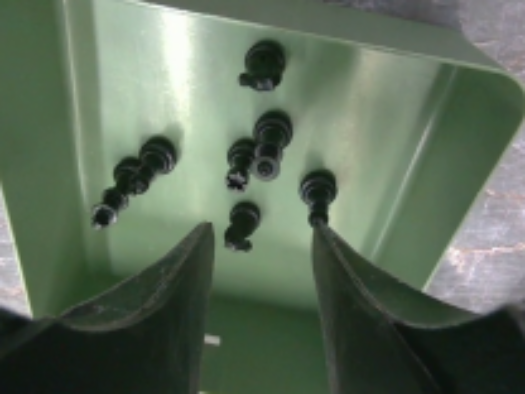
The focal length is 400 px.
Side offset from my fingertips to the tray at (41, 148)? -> 0.101 m to the left
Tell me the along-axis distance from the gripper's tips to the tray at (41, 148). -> 0.049 m
